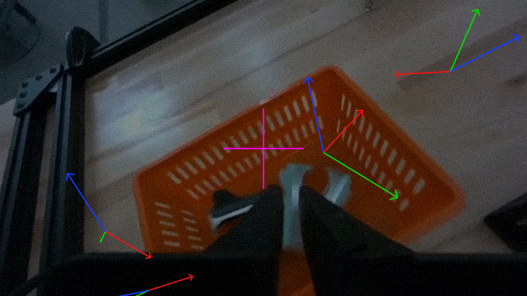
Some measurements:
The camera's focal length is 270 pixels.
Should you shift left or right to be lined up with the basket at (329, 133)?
I'm going with right.

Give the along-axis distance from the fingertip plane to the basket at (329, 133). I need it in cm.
I'd say 12.6 cm.

